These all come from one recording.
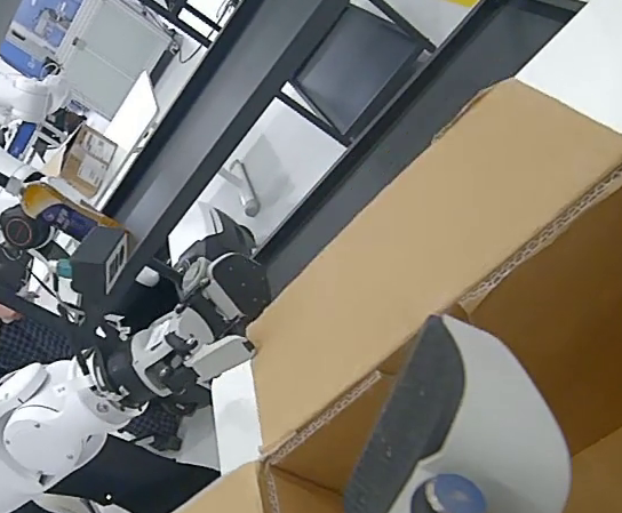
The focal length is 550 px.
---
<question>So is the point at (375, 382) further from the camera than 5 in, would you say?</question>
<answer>Yes</answer>
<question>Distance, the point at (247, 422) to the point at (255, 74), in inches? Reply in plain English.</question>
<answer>The distance is about 15.9 in.</answer>
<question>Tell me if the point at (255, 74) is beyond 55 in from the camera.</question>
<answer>No</answer>
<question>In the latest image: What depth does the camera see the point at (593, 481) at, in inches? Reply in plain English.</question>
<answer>Looks like 13.7 in.</answer>
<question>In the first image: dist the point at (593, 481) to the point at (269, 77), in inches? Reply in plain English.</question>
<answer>19.1 in</answer>
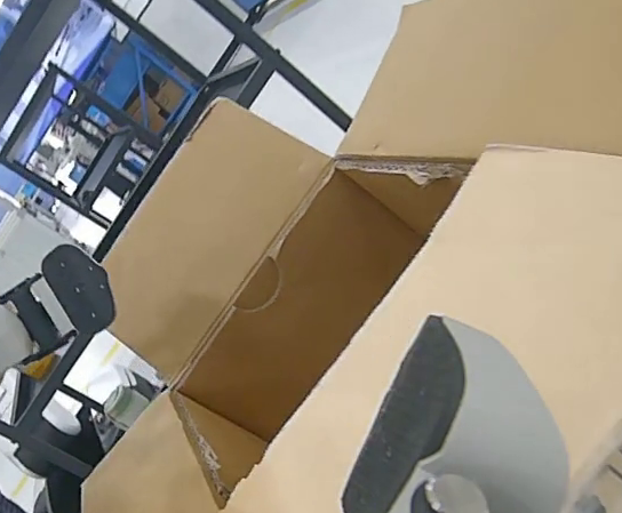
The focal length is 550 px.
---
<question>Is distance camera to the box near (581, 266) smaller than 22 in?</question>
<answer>Yes</answer>
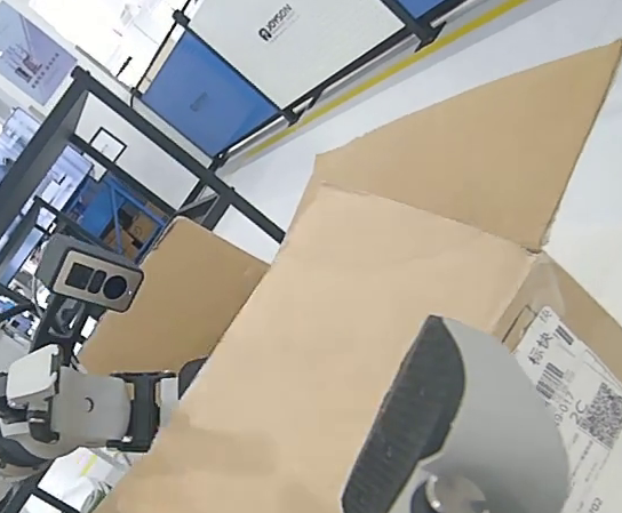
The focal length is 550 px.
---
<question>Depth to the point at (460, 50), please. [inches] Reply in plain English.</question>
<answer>107.3 in, roughly.</answer>
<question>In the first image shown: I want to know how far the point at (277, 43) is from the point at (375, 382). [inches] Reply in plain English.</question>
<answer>Roughly 19.1 in.</answer>
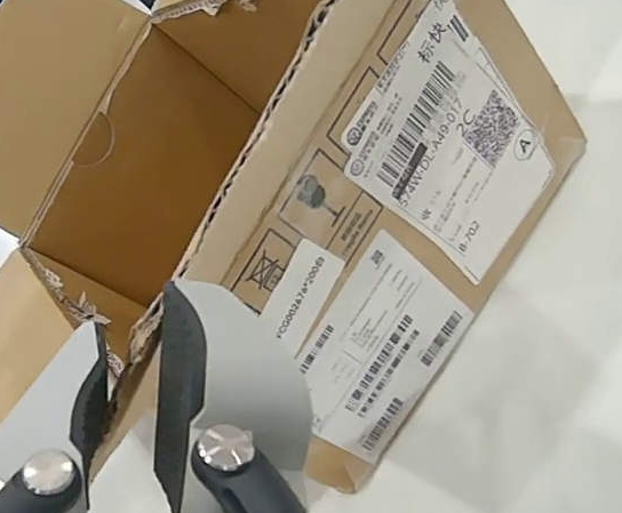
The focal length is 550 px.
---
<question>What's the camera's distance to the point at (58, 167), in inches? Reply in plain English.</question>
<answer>18.0 in or so.</answer>
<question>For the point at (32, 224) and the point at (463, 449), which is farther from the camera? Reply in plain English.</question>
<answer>The point at (32, 224), by depth.</answer>
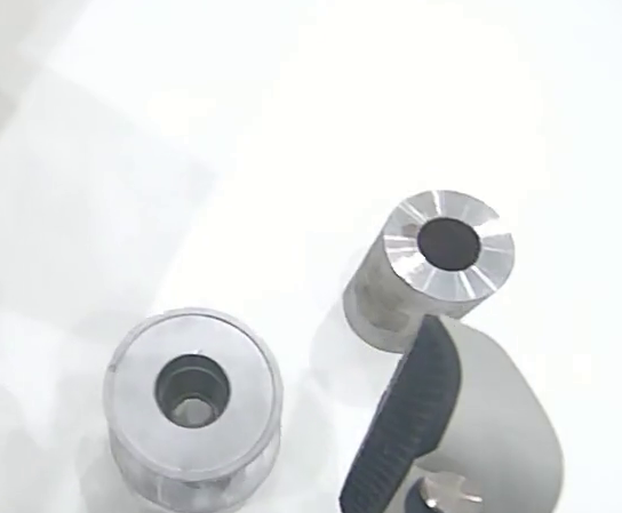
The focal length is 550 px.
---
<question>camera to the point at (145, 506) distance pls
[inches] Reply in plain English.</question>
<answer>The depth is 7.2 in.</answer>
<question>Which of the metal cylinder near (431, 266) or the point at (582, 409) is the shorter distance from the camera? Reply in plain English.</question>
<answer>The metal cylinder near (431, 266) is closest.</answer>
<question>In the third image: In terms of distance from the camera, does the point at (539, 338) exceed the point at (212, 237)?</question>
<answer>No</answer>
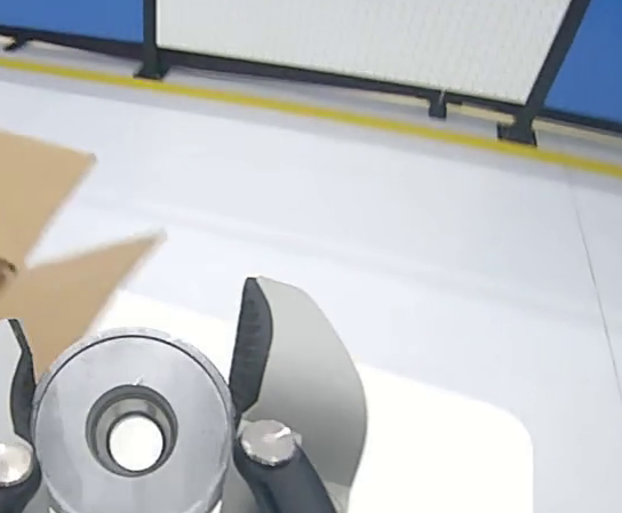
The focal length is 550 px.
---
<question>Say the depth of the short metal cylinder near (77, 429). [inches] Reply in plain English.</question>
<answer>Depth: 4.0 in.</answer>
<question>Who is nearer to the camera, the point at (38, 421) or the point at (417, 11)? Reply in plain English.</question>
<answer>The point at (38, 421) is closest.</answer>
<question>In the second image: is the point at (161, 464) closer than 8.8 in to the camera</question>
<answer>No</answer>
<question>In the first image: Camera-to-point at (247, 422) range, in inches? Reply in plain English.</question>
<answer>Roughly 22.7 in from the viewpoint.</answer>
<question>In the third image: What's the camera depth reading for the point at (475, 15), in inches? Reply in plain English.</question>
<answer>113.9 in.</answer>
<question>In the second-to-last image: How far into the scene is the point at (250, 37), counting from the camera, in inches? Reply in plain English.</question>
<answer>Close to 10.8 in.</answer>
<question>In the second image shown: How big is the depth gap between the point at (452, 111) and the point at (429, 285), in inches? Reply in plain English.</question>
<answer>By about 3.2 in.</answer>
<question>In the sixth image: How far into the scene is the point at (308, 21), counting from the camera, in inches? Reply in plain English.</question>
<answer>It's about 92.4 in away.</answer>
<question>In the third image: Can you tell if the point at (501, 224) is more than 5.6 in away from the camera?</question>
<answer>Yes</answer>
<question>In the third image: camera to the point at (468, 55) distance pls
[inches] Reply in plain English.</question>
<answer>Looks like 103.5 in.</answer>
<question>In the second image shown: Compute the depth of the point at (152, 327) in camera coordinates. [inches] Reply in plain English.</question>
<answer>18.4 in.</answer>
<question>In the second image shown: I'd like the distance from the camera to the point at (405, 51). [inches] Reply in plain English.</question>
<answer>About 16.9 in.</answer>
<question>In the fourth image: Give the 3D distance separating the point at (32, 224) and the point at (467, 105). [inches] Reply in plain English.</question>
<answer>approx 14.1 in</answer>
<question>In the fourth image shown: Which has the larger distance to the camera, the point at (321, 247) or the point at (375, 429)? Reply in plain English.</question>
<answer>The point at (375, 429), I'd say.</answer>
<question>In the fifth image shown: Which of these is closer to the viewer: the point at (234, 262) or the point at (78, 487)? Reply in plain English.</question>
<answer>The point at (78, 487) is closer to the camera.</answer>
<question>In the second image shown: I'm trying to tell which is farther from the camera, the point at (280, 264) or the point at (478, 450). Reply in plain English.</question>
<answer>The point at (280, 264) is the more distant one.</answer>
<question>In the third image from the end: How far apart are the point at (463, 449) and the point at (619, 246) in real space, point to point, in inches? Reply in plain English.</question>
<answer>4.9 in</answer>
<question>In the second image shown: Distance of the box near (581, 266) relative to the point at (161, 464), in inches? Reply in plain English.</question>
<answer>11.1 in or so.</answer>
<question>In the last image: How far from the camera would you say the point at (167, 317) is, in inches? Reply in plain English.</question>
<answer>The depth is 20.4 in.</answer>
